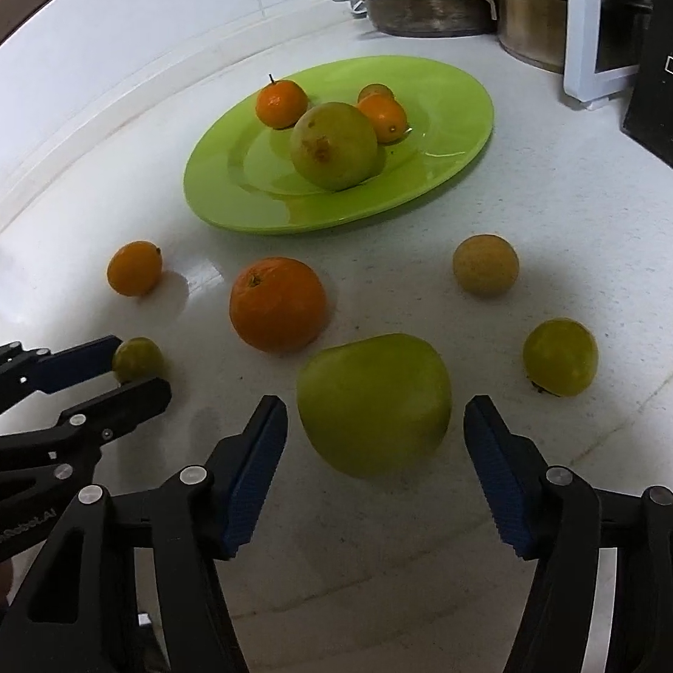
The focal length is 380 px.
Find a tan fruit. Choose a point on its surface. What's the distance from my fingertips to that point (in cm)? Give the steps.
Where the fingertips would meet: at (378, 403), depth: about 12.9 cm
Tan fruit: at (486, 265), depth: about 14.5 cm
Ahead = object depth - fingertip depth = 14.5 - 12.9 = 1.6 cm
Right of the fingertips: about 4.3 cm
Down from the fingertips: about -5.0 cm
Distance = sqrt(ahead^2 + right^2 + down^2) = sqrt(1.6^2 + 4.3^2 + (-5.0)^2) = 6.8 cm
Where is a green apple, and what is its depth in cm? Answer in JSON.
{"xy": [375, 404], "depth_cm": 9.7}
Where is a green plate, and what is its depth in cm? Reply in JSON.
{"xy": [449, 127], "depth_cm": 21.3}
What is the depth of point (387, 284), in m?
0.17
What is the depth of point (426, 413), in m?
0.10
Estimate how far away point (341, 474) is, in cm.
13.1
